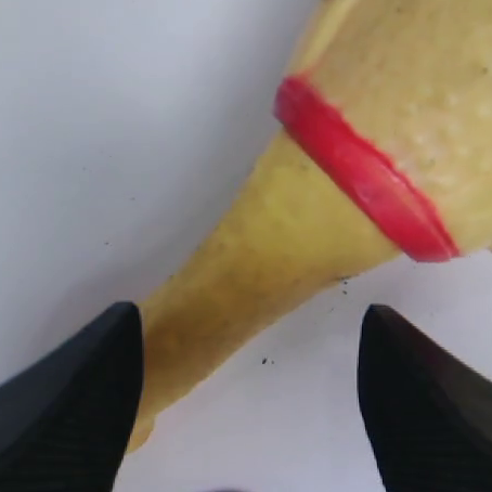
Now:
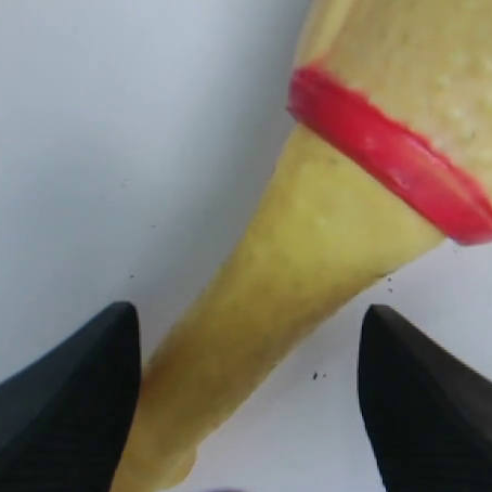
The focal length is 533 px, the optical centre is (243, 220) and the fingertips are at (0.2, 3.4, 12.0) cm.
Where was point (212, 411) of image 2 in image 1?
[166, 385]
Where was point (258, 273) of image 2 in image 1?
[226, 262]
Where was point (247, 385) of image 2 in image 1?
[205, 364]
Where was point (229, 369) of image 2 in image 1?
[186, 347]
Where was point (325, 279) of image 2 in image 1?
[287, 276]
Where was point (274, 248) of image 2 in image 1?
[243, 241]
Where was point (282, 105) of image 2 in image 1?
[268, 108]
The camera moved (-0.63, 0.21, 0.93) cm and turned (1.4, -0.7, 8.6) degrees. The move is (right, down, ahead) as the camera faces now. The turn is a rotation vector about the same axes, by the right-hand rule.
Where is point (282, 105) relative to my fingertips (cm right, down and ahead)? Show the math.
Same point in image 1: (268, 108)
Lens distortion: small
Corrected for the turn = (268, 108) rotated by (-1.4, 0.7, -8.6) degrees = (258, 118)
Parallax in x = 258 - 282 = -24 px
Pixels from centre = 258 - 243 = 15 px
Depth = (focal length * move right - pixels from centre * move ahead) / parallax = (533 * (-0.63) - 15 * 0.93) / (-24) = (-335.79 - 13.95) / (-24) = -349.74 / (-24) = 14.6 cm
Right of the camera = (x - centre x) * depth / focal length = (282 - 243) * 14.6 / 533 = 1.1 cm
Down from the camera = (y - centre y) * depth / focal length = (105 - 220) * 14.6 / 533 = -3.2 cm
From the fingertips = (right, down, depth) - fingertips = (1.1, -3.2, 14.6) - (0.2, 3.4, 12.0) = (0.9, -6.6, 2.6) cm
If I closed now, would that point be between the fingertips? no
